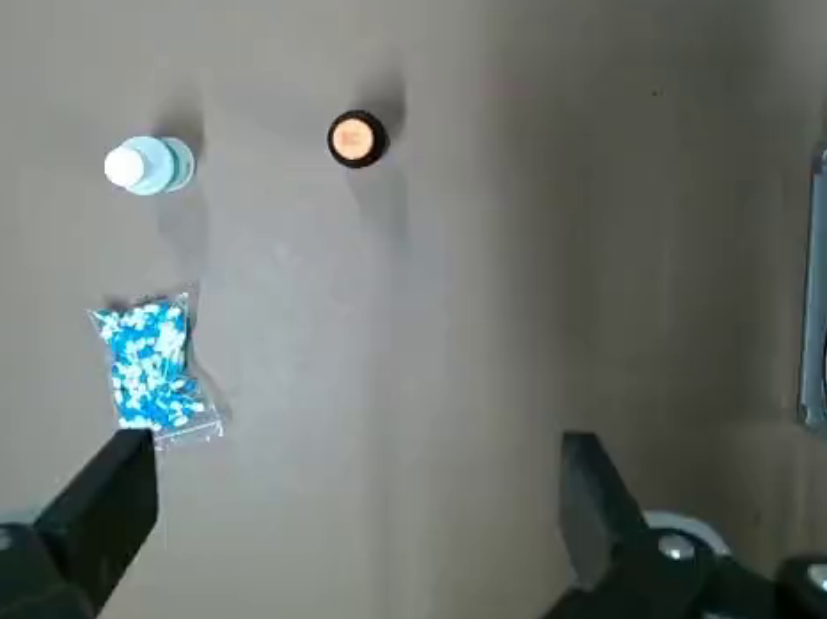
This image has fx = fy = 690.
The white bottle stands 0.10 m high.
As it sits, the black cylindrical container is 0.09 m tall.
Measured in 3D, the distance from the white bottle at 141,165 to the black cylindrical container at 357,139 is 0.16 m.
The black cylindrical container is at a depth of 0.51 m.
